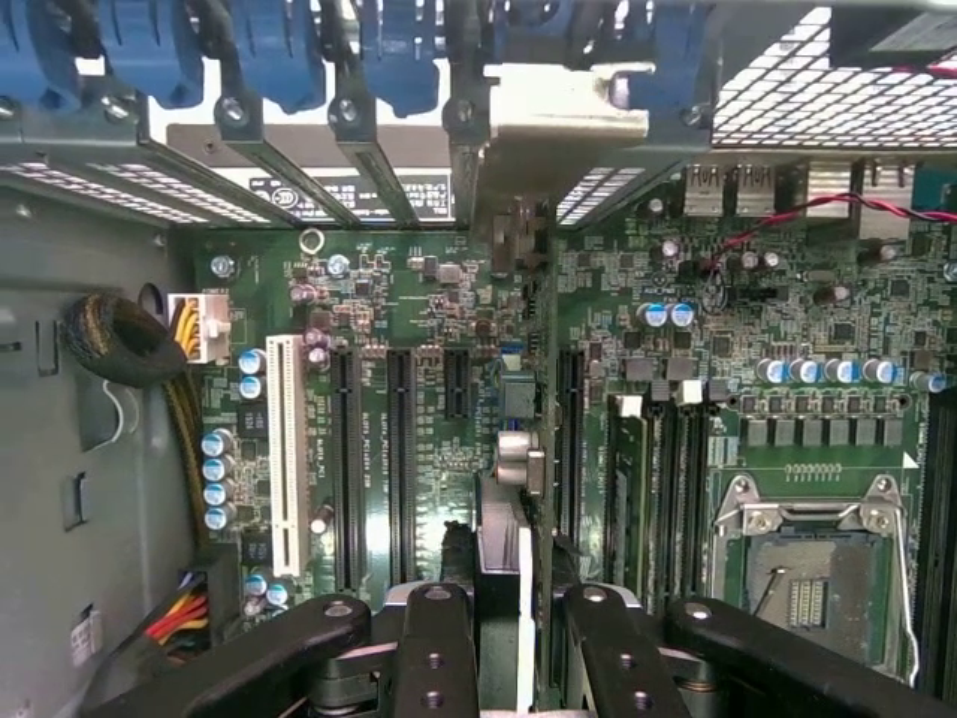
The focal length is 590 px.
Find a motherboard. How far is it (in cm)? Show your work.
Pixel: (728, 410)
Opposite edges: (206, 430), (927, 450)
Size in pixels = √((927 − 206)² + (450 − 430)²) = 721 px
True size ≈ 27.4 cm
Depth = focal length × true size / size in pixels = 590 × 27.4 / 721 = 22.4 cm
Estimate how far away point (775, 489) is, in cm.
22.4
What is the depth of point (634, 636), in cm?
9.1
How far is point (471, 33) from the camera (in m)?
0.097
